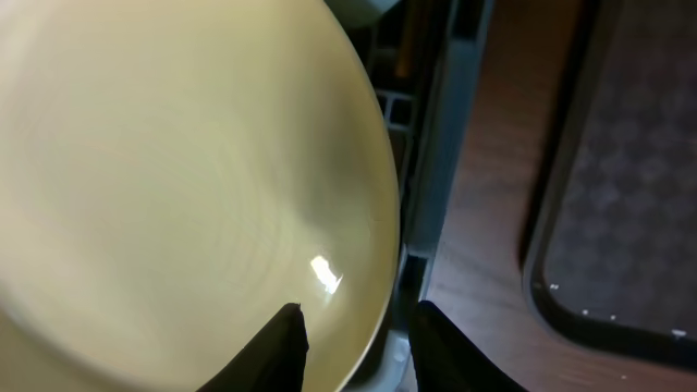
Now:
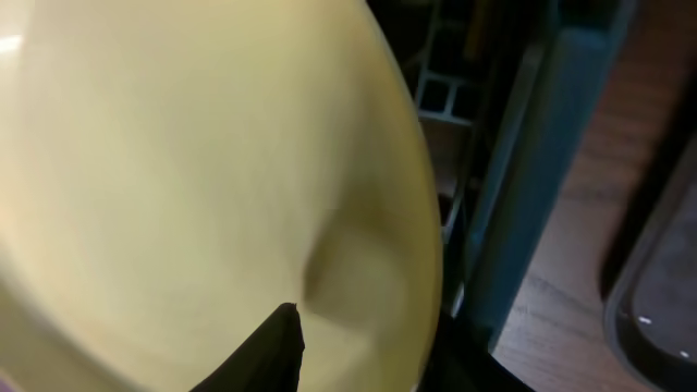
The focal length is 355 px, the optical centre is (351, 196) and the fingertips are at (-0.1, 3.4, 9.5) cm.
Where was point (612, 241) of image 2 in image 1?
[522, 226]
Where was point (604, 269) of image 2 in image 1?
[520, 249]
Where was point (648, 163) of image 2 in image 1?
[540, 160]
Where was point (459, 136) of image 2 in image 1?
[398, 140]
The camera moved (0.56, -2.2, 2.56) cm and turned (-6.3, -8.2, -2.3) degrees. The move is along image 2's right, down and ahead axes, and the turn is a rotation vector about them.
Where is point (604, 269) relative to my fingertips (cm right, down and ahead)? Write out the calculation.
Match in image 1: (520, 249)
Lens distortion: small
Corrected for the turn = (520, 249) rotated by (6.3, 8.2, 2.3) degrees = (583, 221)
Disparity in y = 221 − 269 = -48 px
Pixels from centre = 221 − 196 = 25 px
Depth = (focal length × move down − pixels from centre × move ahead) ÷ disparity = (355 × (-2.2) − 25 × 2.56) ÷ (-48) = (-781 − 64) ÷ (-48) = -845 ÷ (-48) = 17.6 cm
Right of the camera ≈ 12.8 cm
Down from the camera ≈ 3.7 cm
From the fingertips = (right, down, depth) − fingertips = (12.8, 3.7, 17.6) − (-0.1, 3.4, 9.5) = (12.9, 0.3, 8.1) cm
Is that point where the fingertips would close? no
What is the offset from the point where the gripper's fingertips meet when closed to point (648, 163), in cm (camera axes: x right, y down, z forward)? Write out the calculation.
Match in image 1: (540, 160)
Lens distortion: small
Corrected for the turn = (540, 160) rotated by (6.3, 8.2, 2.3) degrees = (618, 124)
Disparity in y = 124 − 163 = -39 px
Pixels from centre = 124 − 196 = -72 px
Depth = (focal length × move down − pixels from centre × move ahead) ÷ disparity = (355 × (-2.2) − (-72) × 2.56) ÷ (-39) = (-781 − (-184.32)) ÷ (-39) = -596.68 ÷ (-39) = 15.3 cm
Right of the camera ≈ 13.0 cm
Down from the camera ≈ -1.4 cm
From the fingertips = (right, down, depth) − fingertips = (13.0, -1.4, 15.3) − (-0.1, 3.4, 9.5) = (13.1, -4.8, 5.8) cm
Is that point where the fingertips would close? no
